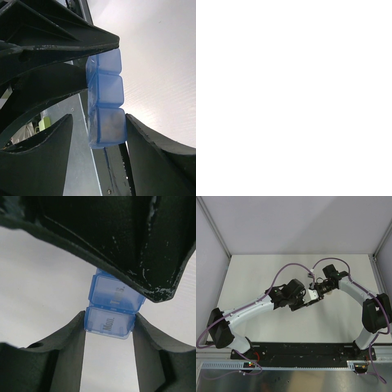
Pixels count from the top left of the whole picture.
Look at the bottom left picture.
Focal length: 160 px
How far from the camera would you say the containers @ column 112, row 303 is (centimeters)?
11.8 centimeters

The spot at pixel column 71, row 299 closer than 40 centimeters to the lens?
yes

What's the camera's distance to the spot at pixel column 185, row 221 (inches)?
2.3 inches

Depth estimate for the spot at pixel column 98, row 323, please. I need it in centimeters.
12.8 centimeters

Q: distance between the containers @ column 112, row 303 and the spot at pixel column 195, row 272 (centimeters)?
19.9 centimeters

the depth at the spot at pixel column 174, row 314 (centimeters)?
27.3 centimeters

